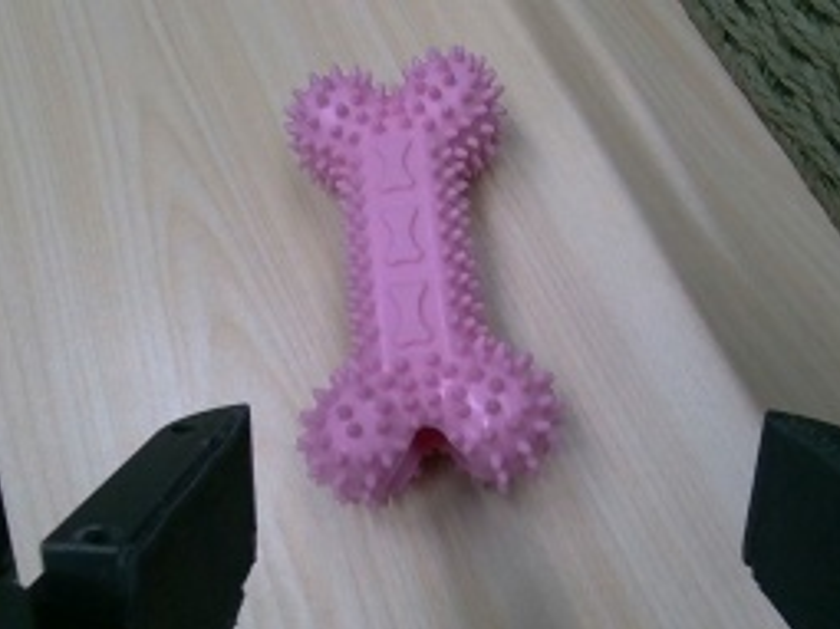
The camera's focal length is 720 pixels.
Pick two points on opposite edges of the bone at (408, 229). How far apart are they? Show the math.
Real span ≈ 9.2 cm
Edges: (394, 90), (432, 447)
Span in the image = √((432 − 394)² + (447 − 90)²) = 359 px
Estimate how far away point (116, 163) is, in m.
0.222
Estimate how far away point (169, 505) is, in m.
0.073
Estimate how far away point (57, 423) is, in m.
0.193
